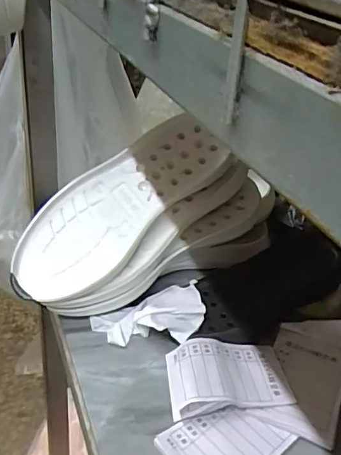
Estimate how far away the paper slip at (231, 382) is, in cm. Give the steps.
Opposite edges: (168, 382), (280, 365)
Physical size ≈ 11.6 cm
Apparent size = √((280 − 168)² + (382 − 365)²) = 113 px
Focal length ≈ 480 px
Depth = focal length × physical size ÷ apparent size = 480 × 11.6 ÷ 113 = 49.3 cm
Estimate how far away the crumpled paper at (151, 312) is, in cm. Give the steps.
Opposite edges: (92, 330), (198, 290)
Physical size ≈ 12.9 cm
Apparent size = √((198 − 92)² + (330 − 290)²) = 113 px
Depth = focal length × physical size ÷ apparent size = 480 × 12.9 ÷ 113 = 54.8 cm
